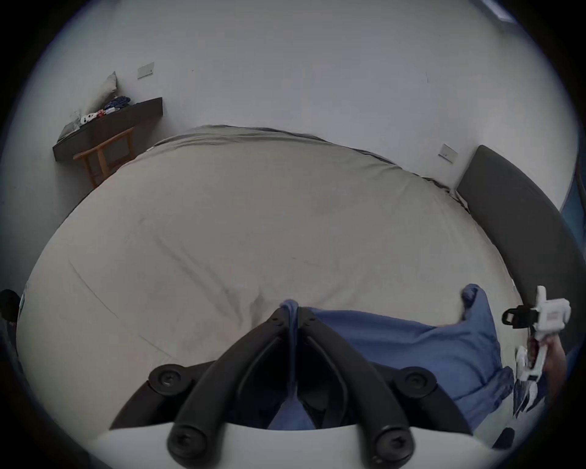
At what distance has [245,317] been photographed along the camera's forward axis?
21.4 centimetres

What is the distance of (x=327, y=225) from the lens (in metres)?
0.38

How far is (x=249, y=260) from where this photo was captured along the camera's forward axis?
281 mm

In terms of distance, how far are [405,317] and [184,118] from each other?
1416 millimetres

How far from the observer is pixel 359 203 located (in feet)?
1.57

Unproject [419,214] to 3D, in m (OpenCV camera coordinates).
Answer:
(0.467, -0.077, 0.531)

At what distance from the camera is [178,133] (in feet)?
2.94

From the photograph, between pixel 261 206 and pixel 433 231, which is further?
pixel 433 231

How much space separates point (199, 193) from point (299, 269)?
308 mm

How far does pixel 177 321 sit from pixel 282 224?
26.1cm

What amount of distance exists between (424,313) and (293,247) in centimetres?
29.6

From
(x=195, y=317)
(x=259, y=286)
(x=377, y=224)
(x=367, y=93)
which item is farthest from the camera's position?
(x=367, y=93)

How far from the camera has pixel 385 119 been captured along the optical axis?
30.47 inches

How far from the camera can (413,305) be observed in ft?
0.87

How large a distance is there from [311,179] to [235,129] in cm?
63.0

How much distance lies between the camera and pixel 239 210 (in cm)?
36.3

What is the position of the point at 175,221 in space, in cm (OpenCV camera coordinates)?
(-24.4, -2.9, 30.8)

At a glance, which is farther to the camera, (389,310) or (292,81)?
(292,81)

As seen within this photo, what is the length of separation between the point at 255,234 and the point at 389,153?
1045 millimetres

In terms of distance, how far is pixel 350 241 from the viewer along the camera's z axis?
1.176ft

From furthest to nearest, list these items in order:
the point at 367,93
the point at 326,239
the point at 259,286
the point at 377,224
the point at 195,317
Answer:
the point at 367,93
the point at 377,224
the point at 326,239
the point at 259,286
the point at 195,317

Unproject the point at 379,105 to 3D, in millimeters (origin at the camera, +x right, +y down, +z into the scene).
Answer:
(488, -734, 721)

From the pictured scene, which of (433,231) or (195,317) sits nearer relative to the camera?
(195,317)
